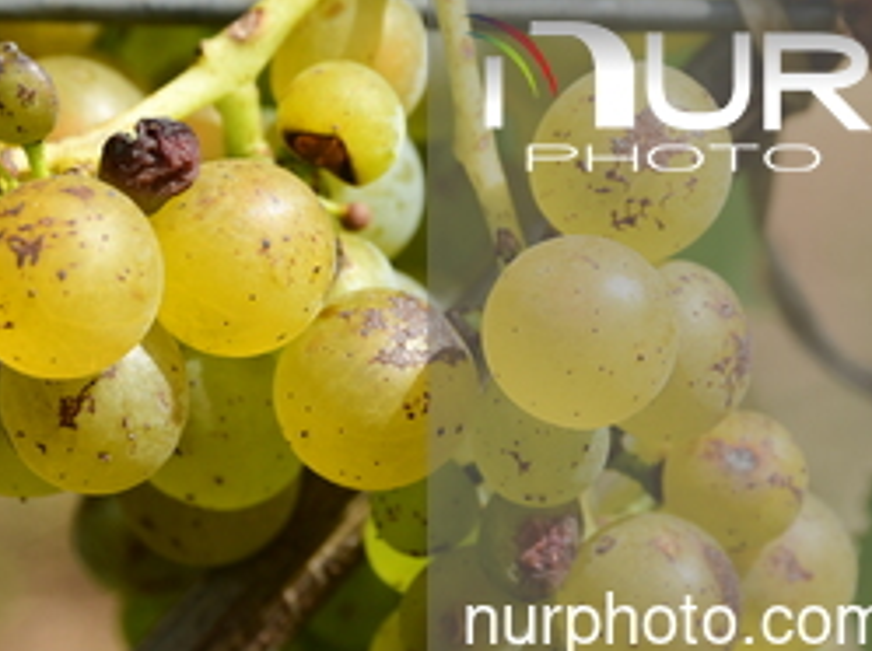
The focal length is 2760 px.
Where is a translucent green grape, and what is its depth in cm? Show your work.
Position in the image: (61, 278)
Endpoints: (15, 369), (110, 187)
Span in the image = √((110 - 15)² + (369 - 187)²) = 205 px
Actual span ≈ 1.4 cm
Depth = focal length · actual span / span in the image = 2760 · 1.4 / 205 = 18.8 cm
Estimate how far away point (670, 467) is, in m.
0.215
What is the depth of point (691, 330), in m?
0.206
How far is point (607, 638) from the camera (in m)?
0.206
